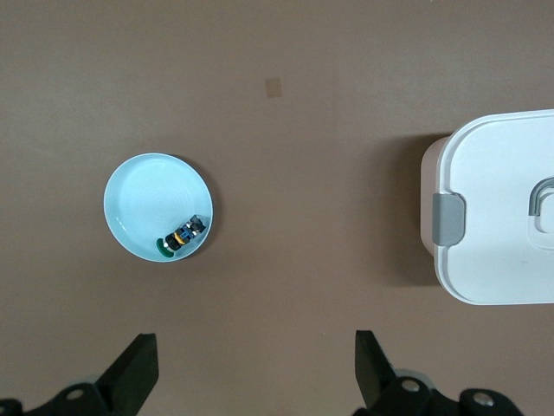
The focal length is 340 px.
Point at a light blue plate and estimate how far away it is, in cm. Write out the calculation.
Location: (154, 192)
Edges: (104, 207), (212, 207)
Size in the image = 212 - 104 = 108 px
True size ≈ 18.5 cm
Depth = focal length × true size / size in the image = 340 × 18.5 / 108 = 58.2 cm
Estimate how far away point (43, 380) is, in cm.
65.3
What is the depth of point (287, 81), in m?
0.525
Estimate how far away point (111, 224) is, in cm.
56.8
